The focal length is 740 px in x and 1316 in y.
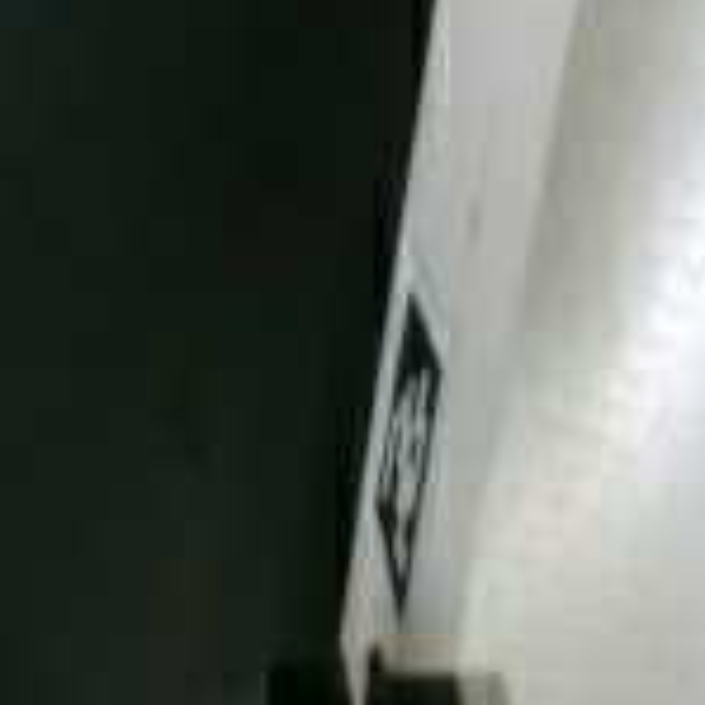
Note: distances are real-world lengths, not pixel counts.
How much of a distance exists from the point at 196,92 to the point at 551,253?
0.05m

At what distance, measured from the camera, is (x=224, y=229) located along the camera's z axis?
0.352 feet

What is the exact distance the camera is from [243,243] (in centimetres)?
10.8

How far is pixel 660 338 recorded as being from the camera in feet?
0.38

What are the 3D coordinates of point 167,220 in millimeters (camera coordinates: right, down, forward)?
(-27, -11, 106)

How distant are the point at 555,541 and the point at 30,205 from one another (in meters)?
0.08

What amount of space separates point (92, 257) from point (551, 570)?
7.6cm

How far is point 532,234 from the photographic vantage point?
11.1 cm

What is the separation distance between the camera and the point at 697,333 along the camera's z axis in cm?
11.6

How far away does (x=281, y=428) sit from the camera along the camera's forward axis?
0.11 meters

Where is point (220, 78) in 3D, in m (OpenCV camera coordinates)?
(-0.019, -0.022, 0.104)

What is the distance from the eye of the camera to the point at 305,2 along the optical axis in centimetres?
10.3

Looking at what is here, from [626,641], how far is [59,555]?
9.1cm

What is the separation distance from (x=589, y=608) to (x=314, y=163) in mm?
60

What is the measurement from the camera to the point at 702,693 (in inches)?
5.06

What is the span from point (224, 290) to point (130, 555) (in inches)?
1.12

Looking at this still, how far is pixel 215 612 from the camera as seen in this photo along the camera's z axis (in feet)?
0.39

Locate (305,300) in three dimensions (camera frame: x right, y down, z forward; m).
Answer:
(-0.007, -0.004, 0.110)

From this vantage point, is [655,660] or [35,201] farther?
[655,660]
